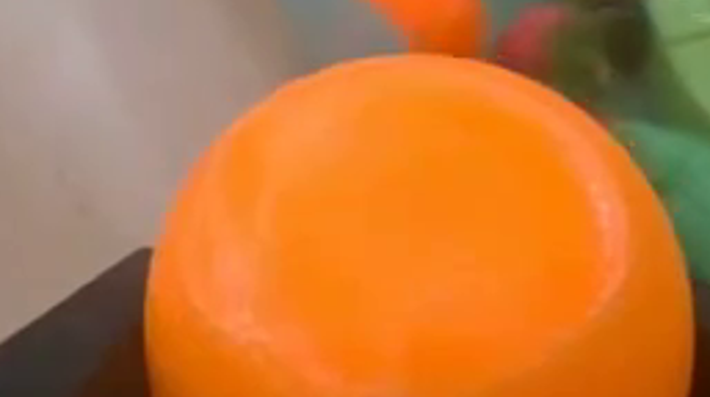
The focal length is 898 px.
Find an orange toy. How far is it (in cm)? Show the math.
Pixel: (418, 340)
Edge pixels: (144, 346), (692, 346)
Span in pixels = 692 − 144 = 548 px
Actual span ≈ 5.0 cm
Depth = focal length × actual span ÷ span in pixels = 898 × 5.0 ÷ 548 = 8.2 cm
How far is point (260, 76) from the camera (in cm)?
30.4
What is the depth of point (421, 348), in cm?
7.4
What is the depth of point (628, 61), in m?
0.27
